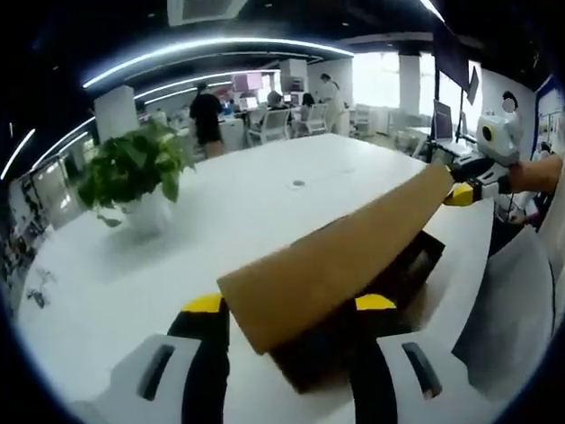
**Work out how far the open shoe box at (417,266) is from the camera's viewpoint. Roughly is fine.**
approx. 23cm

**Need the farther of pixel (129,240) and pixel (246,135) from the camera.**
pixel (246,135)

**Check which of pixel (242,96) and the large white table at (264,194) is farther from the camera.**
pixel (242,96)

**Which of the two, pixel (370,195) or pixel (357,107), is further from the camera?**
pixel (357,107)

**I'd like to know the distance between the open shoe box at (417,266) and the large white table at (264,194). Roughly is fine.**
approx. 46cm

**Which of pixel (422,75) and pixel (157,73) is at the front, depth-wise?**
pixel (422,75)

**How far from pixel (370,195) is pixel (246,135)? Roughly is fine.**
approx. 273cm

